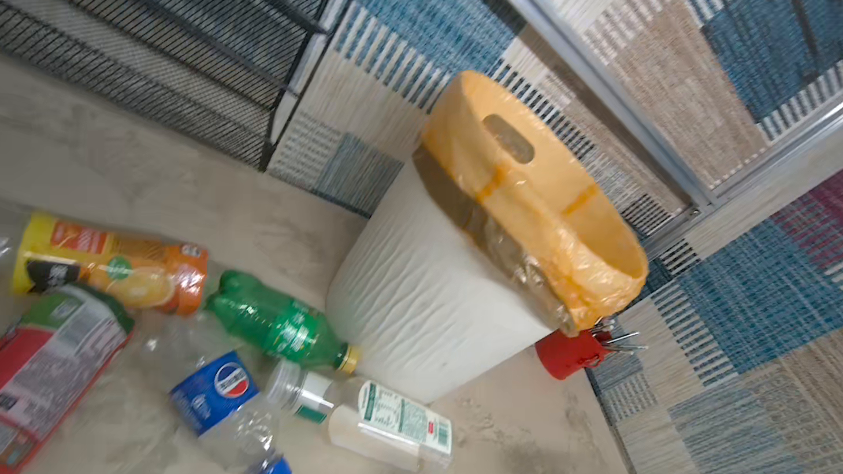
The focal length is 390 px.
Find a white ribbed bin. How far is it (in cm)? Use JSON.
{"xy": [435, 317], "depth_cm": 38.0}
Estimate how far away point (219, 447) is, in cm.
31.1
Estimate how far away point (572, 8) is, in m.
0.503
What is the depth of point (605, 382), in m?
0.894
